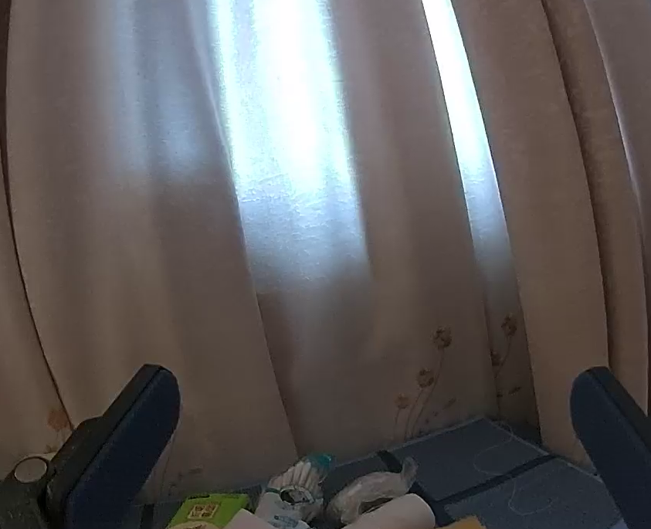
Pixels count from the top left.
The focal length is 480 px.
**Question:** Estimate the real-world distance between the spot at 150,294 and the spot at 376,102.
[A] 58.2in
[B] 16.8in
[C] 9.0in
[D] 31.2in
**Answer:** C

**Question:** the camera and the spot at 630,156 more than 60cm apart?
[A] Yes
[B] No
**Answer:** B

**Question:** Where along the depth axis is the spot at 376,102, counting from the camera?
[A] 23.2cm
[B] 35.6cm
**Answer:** B

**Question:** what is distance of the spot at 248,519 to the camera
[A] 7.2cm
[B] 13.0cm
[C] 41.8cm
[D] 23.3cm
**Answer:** D

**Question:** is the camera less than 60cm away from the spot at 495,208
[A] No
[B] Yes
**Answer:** B

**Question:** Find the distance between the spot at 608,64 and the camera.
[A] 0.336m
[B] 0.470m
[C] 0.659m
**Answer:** A

